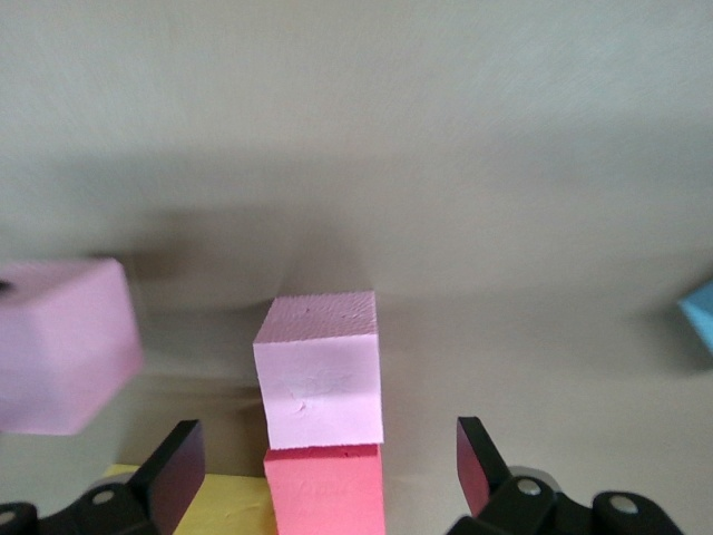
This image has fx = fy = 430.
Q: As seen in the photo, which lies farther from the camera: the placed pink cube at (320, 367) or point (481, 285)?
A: Point (481, 285)
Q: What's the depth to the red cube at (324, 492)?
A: 23.3 cm
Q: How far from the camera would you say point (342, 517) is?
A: 23.9 cm
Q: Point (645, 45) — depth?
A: 21.1 cm
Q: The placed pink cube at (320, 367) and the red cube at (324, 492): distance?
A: 7.9 cm
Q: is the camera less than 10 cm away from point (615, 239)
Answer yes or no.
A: No
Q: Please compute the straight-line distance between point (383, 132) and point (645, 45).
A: 13.5 cm
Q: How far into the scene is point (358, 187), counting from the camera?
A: 23.4 cm
